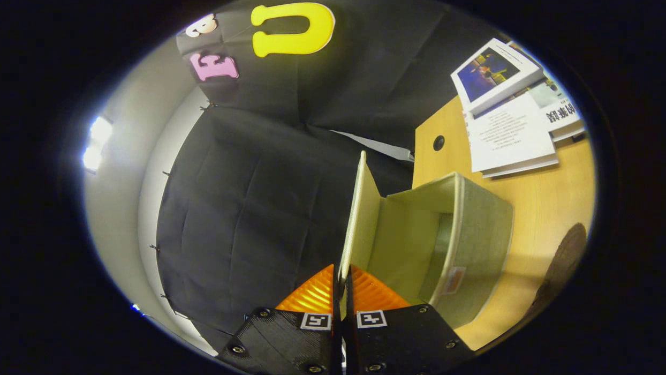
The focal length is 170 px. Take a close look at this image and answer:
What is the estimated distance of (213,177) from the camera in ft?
2.535

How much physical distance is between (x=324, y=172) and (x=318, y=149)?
13.7 cm

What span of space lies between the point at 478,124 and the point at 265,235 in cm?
91.7

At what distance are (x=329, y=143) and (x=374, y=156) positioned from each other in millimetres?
246

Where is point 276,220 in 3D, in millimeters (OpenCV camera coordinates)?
(-275, 181, 793)

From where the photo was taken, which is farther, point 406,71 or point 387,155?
point 387,155

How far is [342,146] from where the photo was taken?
34.22 inches

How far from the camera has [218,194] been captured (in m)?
0.763

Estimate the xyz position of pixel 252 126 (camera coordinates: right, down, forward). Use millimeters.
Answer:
(-432, -374, 802)

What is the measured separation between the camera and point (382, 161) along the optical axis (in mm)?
880

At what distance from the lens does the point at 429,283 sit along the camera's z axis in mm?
285

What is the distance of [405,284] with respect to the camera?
0.288m

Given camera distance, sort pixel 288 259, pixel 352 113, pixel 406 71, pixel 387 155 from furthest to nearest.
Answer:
pixel 387 155, pixel 288 259, pixel 352 113, pixel 406 71

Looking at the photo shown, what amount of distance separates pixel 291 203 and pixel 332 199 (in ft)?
0.655

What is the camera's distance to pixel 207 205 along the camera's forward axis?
0.742 m

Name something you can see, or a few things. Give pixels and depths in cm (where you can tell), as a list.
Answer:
- wooden table (550, 210)
- bright lamp (98, 143)
- black cloth wall (250, 199): 78.8 cm
- pale green fabric storage box (474, 248): 13.7 cm

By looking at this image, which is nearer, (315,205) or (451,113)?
(451,113)

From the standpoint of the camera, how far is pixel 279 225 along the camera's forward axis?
0.790 meters
